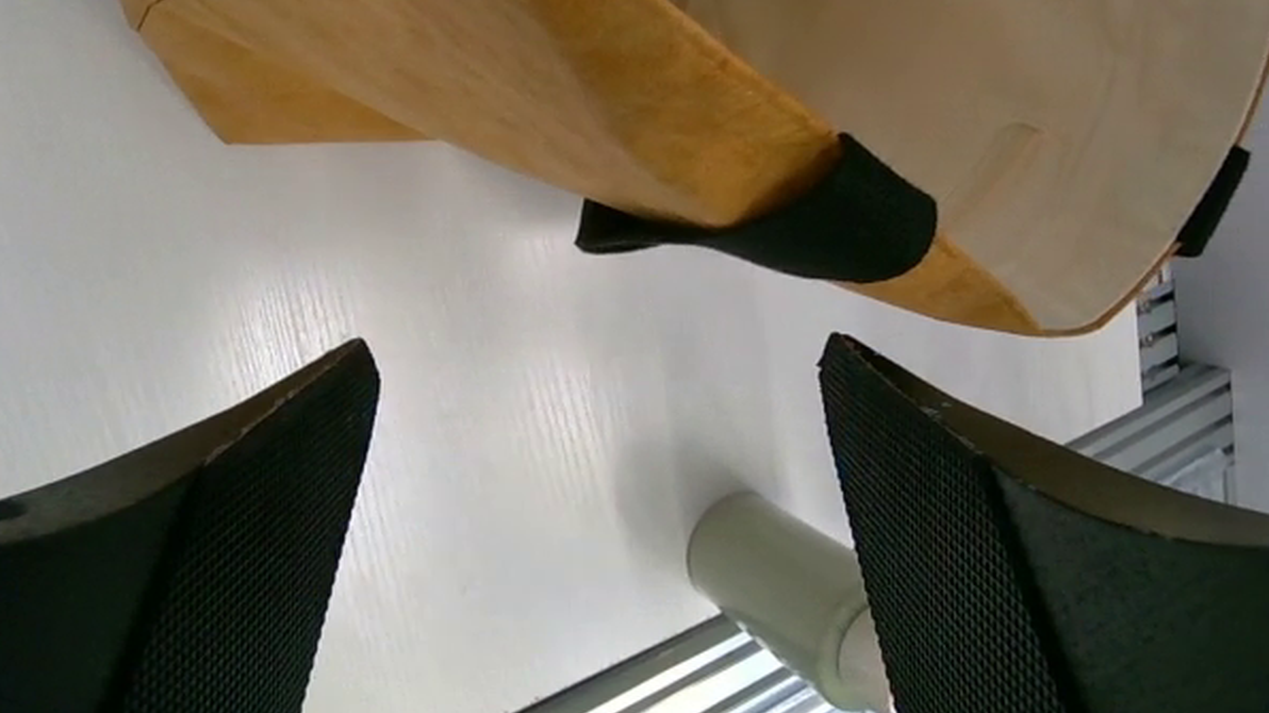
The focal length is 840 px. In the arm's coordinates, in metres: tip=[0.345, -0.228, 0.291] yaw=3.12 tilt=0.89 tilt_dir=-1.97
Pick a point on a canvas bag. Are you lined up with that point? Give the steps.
Canvas bag: pixel (1031, 20)
Going straight down, the gripper lands at: (344, 259)
Gap right in the picture: about 0.202 m
Gap up in the picture: about 0.090 m
Picture right, in the arm's axes = (cos(yaw), sin(yaw)) = (cos(3.12), sin(3.12)) = (-1.000, 0.022)
Picture up, in the arm's axes = (-sin(yaw), cos(yaw)) = (-0.022, -1.000)
Move = gap right * picture right + gap up * picture up = 0.202 * (-1.000, 0.022) + 0.090 * (-0.022, -1.000) = (-0.204, -0.086) m
Goal = tip + move = (0.345, -0.228) + (-0.204, -0.086) = (0.141, -0.314) m
Distance to move = sqrt((-0.204)^2 + (-0.086)^2) = 0.221 m
Lined up (within 0.02 m)? 0.221 >= 0.02, so no
